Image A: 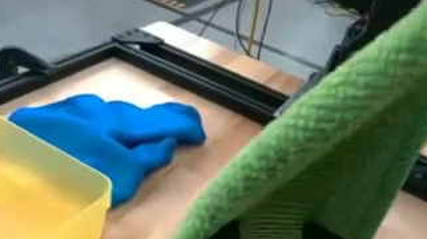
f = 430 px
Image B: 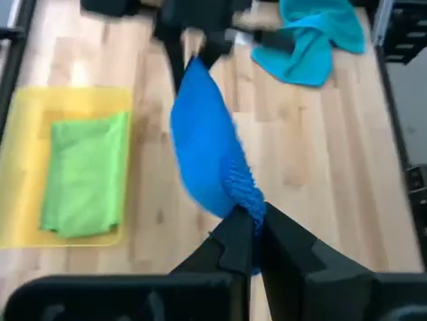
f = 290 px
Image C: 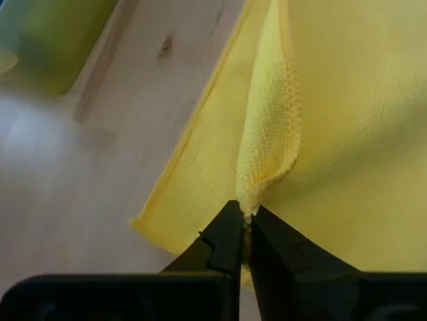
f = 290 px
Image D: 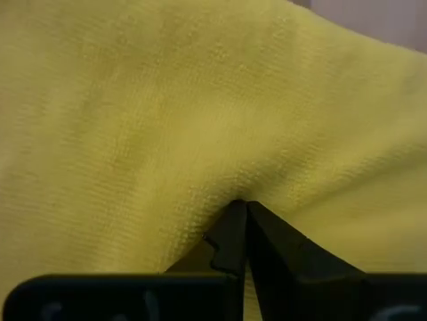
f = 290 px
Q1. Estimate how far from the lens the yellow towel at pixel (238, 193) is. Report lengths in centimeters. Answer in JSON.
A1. {"result_cm": 10.1}

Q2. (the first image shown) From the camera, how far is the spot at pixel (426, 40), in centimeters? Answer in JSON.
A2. {"result_cm": 8.0}

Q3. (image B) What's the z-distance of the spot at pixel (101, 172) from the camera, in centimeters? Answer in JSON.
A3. {"result_cm": 49.2}

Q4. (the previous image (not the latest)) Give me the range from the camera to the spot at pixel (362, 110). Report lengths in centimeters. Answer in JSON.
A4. {"result_cm": 14.9}

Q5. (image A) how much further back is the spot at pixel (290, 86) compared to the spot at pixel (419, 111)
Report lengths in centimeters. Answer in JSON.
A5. {"result_cm": 62.2}

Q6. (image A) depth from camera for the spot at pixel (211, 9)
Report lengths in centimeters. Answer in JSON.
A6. {"result_cm": 343.1}

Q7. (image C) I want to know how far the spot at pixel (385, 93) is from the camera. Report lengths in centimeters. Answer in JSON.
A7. {"result_cm": 14.8}

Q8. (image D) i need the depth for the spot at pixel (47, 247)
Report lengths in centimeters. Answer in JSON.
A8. {"result_cm": 9.3}

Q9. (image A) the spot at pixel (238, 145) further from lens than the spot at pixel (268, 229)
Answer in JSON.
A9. {"result": true}

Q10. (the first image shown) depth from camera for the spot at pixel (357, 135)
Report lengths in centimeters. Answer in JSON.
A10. {"result_cm": 9.3}

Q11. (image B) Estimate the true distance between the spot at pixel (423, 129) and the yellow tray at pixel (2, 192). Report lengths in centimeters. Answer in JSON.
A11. {"result_cm": 181.4}

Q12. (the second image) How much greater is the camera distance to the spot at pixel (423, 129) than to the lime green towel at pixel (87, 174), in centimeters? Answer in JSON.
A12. {"result_cm": 102.6}

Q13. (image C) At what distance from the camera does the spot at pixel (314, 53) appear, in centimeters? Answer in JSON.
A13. {"result_cm": 16.7}

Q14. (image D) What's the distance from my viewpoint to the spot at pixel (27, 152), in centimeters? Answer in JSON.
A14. {"result_cm": 9.2}

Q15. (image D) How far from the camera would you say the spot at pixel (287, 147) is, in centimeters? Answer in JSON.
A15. {"result_cm": 10.0}

